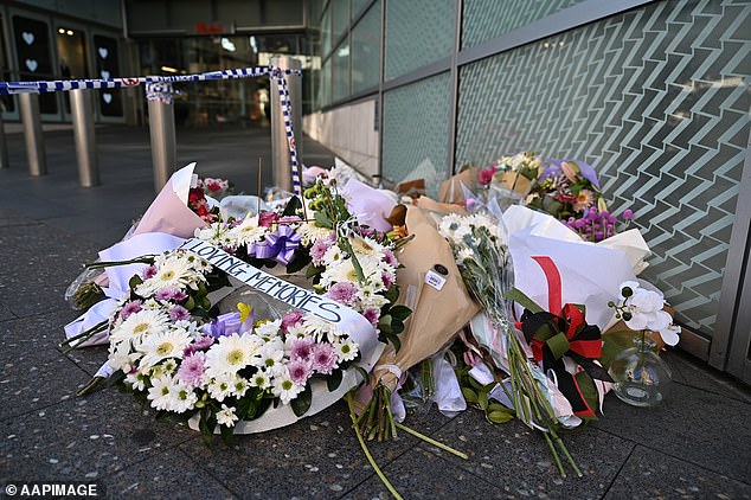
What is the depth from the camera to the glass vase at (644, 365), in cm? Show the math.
Opposite edges: (622, 351), (656, 405)
Physical size parallel to the image plane ≈ 21.9 cm
Size in pixels = √((656 − 622)² + (405 − 351)²) = 64 px
Focal length ≈ 530 px
Distance from the camera = focal length × physical size / size in pixels = 530 × 21.9 / 64 = 181.4 cm
